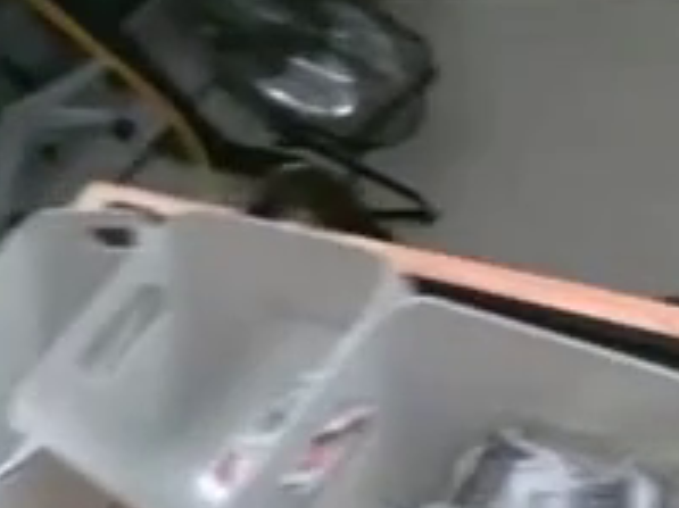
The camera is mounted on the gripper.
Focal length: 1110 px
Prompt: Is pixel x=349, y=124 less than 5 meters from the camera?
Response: yes

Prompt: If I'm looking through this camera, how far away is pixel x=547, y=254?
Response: The camera sees pixel x=547, y=254 at a depth of 1.88 meters.

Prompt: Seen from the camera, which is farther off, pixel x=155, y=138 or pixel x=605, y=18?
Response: Checking pixel x=155, y=138 against pixel x=605, y=18, the farther from the camera turns out to be pixel x=155, y=138.

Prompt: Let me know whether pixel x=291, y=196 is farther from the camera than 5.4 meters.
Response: no

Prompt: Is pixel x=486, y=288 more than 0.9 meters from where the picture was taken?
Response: no

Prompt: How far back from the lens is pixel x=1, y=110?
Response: The depth of pixel x=1, y=110 is 3.59 meters.

